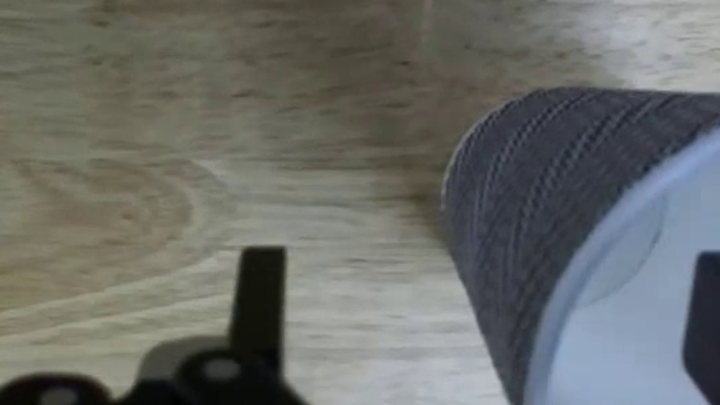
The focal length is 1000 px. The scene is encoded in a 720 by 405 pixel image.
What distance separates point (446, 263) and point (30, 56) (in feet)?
0.41

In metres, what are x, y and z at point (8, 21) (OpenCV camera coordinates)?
(-0.089, -0.046, 0.250)

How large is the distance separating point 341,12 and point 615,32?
0.07 metres

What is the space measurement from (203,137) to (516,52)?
0.282ft

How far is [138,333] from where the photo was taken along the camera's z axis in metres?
0.27

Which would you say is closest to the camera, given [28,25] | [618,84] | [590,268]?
[590,268]

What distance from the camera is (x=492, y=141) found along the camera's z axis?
23.7 centimetres

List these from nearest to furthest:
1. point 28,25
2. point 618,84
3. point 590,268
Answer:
point 590,268 → point 28,25 → point 618,84

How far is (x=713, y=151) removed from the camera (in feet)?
0.44

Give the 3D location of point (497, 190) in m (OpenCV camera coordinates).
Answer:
(0.027, -0.002, 0.203)

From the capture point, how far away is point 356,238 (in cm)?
27.4

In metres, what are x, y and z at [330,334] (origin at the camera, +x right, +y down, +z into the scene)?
(-0.008, 0.037, 0.280)

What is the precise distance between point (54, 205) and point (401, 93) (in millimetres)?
97

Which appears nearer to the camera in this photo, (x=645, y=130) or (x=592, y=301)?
(x=645, y=130)

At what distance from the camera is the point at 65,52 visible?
0.25m

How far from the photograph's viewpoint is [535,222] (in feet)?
0.54

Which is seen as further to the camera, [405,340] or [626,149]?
[405,340]

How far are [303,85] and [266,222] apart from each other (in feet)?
0.13

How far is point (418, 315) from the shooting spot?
0.28 m

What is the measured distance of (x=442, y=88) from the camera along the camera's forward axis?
26.8cm

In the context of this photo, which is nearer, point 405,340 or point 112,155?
point 112,155

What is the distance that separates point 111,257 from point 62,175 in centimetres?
2.6

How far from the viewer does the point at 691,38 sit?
0.27 m
